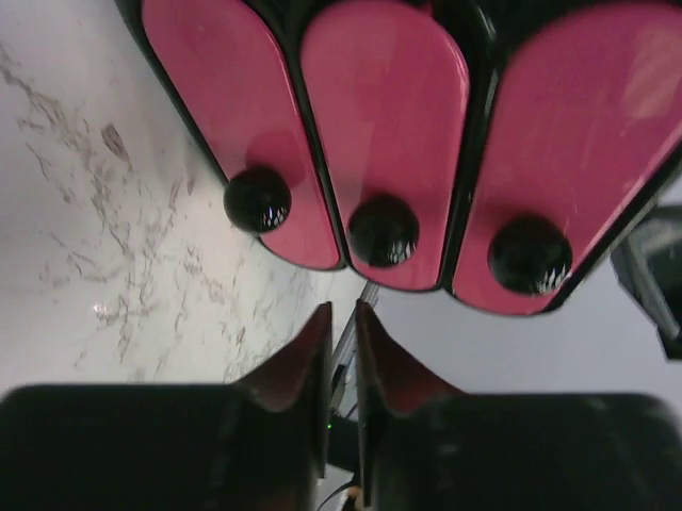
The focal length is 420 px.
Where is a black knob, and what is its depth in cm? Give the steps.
Pixel: (382, 226)
Edges: (352, 251), (414, 214)
Size in pixels = sqrt((414 - 352)**2 + (251 - 214)**2) = 72 px
Physical size ~ 3.0 cm
Distance = focal length * physical size / size in pixels = 420 * 3.0 / 72 = 17.5 cm
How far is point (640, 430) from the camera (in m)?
0.032
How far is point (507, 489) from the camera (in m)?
0.029
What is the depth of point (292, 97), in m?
0.146
